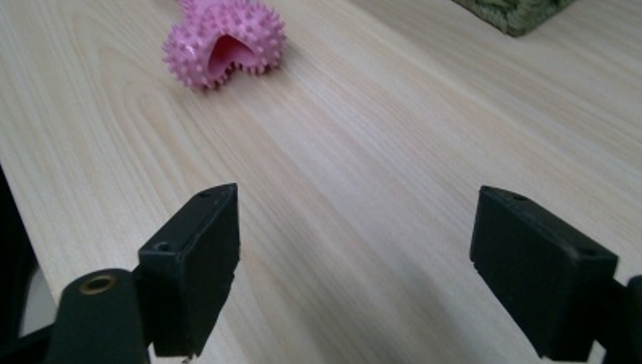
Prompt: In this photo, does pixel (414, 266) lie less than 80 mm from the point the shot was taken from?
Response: no

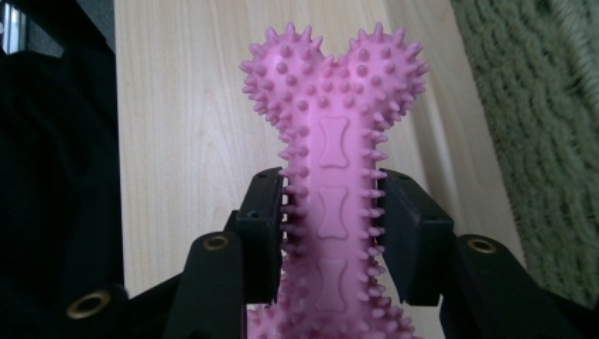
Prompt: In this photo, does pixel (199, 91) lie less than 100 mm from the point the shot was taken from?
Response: no

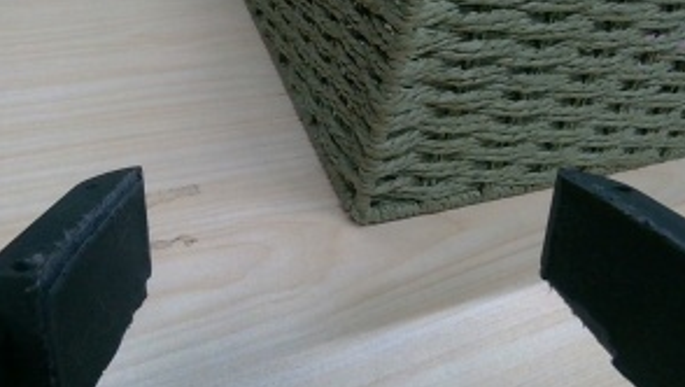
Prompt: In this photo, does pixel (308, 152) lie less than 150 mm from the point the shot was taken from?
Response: no

